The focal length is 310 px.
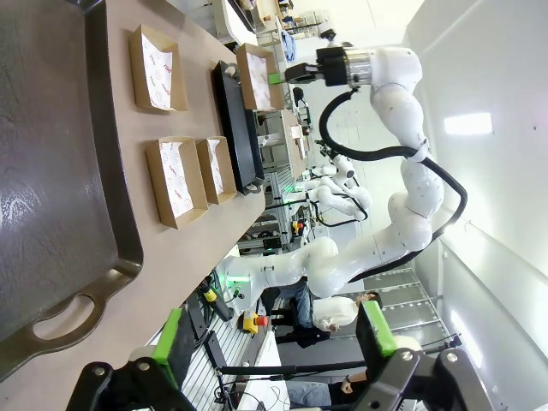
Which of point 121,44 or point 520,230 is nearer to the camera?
point 121,44

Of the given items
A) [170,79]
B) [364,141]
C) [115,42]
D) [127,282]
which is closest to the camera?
[127,282]

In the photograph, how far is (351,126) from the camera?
4.666 m

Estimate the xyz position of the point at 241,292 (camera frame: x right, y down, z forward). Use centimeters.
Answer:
(-11.0, 28.9, 106.0)

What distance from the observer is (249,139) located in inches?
40.85

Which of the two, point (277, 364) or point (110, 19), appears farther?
point (277, 364)

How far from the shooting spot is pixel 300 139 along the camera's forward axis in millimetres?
2960

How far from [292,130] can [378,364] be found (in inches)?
105.95

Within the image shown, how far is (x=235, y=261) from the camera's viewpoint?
1095mm

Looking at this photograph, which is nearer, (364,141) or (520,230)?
(520,230)

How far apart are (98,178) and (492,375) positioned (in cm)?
367.3

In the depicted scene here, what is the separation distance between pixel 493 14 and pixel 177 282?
295.6cm

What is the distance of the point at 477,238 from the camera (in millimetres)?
2846

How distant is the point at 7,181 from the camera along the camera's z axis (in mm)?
204

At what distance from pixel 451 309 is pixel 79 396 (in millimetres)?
4451

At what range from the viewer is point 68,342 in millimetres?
213

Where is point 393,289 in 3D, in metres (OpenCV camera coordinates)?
(1.965, 1.307, 4.711)

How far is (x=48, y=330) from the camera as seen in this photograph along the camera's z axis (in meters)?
0.223

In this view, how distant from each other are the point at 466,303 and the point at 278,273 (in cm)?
325.8

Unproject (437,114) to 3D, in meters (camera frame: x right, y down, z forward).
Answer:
(2.102, -1.226, 3.475)

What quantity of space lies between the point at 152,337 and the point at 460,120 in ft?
11.708

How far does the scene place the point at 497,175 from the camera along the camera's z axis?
233.8 cm

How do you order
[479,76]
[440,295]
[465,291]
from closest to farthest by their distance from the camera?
[479,76] < [465,291] < [440,295]
